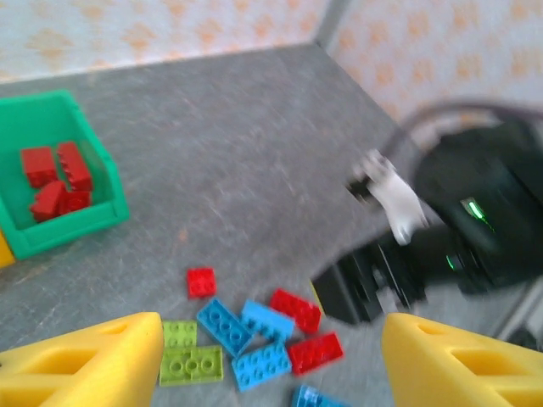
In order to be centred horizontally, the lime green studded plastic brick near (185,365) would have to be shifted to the right.
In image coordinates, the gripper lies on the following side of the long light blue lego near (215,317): right.
